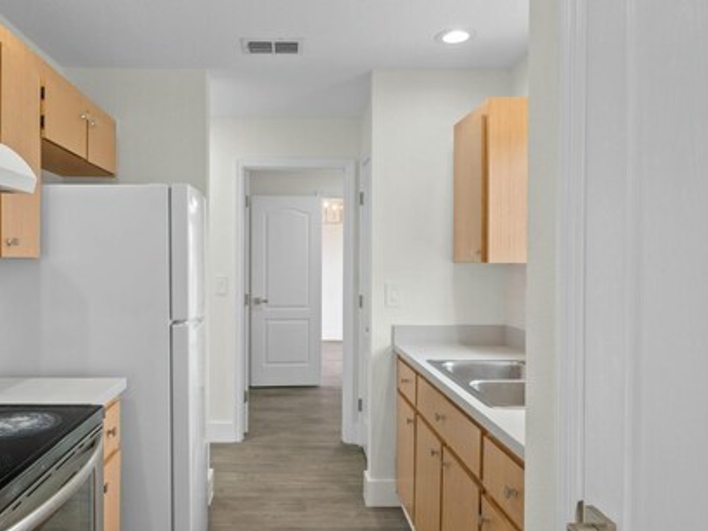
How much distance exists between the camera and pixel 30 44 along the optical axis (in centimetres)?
274

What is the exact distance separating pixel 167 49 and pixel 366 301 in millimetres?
1962

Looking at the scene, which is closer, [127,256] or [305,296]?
[127,256]

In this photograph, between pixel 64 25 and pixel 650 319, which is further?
pixel 64 25

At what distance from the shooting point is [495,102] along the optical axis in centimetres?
272

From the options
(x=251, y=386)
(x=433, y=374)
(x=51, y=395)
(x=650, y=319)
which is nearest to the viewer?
(x=650, y=319)

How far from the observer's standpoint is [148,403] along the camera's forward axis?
88.5 inches

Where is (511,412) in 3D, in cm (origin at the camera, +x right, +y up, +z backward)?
(46, -43, -177)

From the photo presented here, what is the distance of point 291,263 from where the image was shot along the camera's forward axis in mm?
5974

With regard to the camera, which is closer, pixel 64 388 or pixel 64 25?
pixel 64 388

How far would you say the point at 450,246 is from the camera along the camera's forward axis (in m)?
3.32

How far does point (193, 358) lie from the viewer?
7.74 feet

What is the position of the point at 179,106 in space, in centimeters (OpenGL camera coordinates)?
(-97, 88, -316)

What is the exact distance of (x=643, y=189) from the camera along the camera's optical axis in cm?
75

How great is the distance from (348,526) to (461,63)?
2.50 metres

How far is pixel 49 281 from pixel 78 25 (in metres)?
1.19

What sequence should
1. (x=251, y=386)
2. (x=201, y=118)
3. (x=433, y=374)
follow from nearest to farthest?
1. (x=433, y=374)
2. (x=201, y=118)
3. (x=251, y=386)

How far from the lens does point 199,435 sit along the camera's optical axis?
2.55m

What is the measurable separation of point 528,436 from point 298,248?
4951 millimetres

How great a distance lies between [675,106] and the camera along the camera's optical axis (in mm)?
691

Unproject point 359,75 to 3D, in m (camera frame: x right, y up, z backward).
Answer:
(0.02, 1.08, -3.33)

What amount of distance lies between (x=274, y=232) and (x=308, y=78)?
108 inches

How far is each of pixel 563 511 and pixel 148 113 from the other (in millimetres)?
2920
